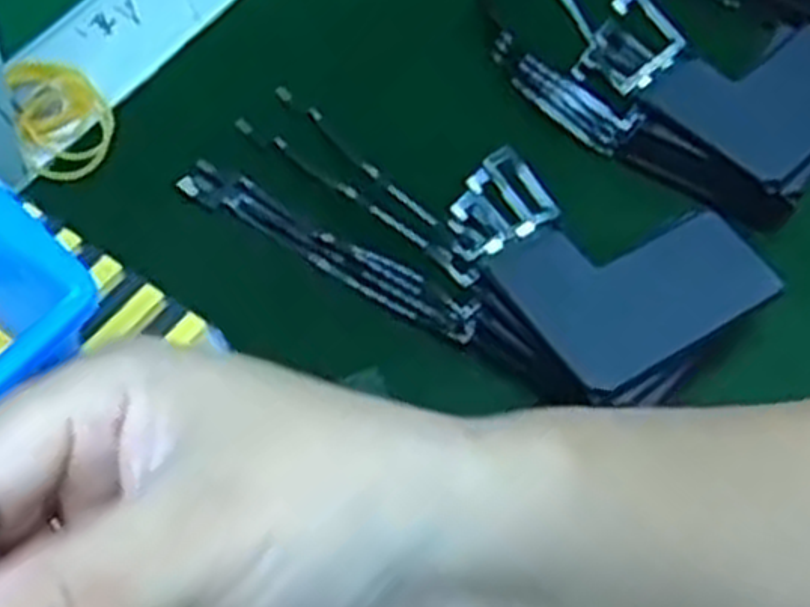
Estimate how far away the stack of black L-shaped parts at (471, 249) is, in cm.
38.5
